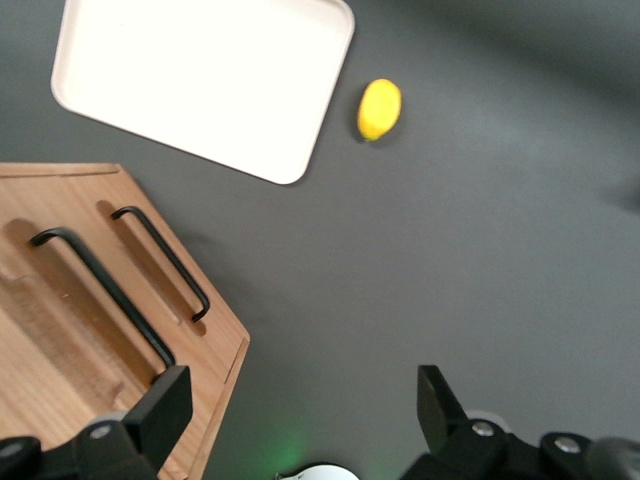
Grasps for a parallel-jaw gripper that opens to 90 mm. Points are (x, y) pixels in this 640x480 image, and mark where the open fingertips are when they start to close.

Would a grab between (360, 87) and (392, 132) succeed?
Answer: Yes

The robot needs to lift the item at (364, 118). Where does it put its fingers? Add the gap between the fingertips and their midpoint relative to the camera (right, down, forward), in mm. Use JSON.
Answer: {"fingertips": [[352, 105], [400, 120]], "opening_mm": 73, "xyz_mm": [75, -185, 558]}

